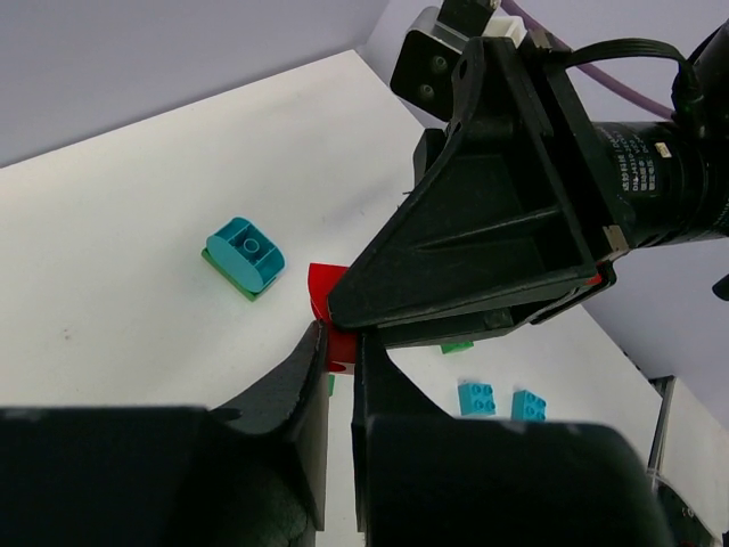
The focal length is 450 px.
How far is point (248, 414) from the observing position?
0.073 meters

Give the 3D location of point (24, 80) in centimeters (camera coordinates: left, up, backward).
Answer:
(23.7, 13.7, -30.9)

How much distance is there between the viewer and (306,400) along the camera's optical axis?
83 millimetres

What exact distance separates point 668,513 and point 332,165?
1.944ft

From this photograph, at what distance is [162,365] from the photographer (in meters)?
0.351

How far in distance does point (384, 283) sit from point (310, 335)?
0.027 metres

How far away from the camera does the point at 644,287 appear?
2.087ft

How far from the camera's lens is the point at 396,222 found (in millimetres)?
142

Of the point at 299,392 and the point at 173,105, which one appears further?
the point at 173,105

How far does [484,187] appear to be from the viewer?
0.154 m

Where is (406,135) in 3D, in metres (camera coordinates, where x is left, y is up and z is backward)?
(-0.061, 0.199, -0.627)

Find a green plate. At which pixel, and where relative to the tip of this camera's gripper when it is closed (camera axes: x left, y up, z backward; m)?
(230, 279), offset (0.114, 0.015, -0.253)

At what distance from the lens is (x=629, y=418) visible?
1.981ft

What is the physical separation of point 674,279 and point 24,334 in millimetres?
732

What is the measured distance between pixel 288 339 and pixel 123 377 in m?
0.138

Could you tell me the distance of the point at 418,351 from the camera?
0.478 m

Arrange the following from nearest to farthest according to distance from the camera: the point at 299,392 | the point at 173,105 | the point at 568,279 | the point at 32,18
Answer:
1. the point at 299,392
2. the point at 568,279
3. the point at 32,18
4. the point at 173,105

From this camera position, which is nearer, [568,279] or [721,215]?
[568,279]
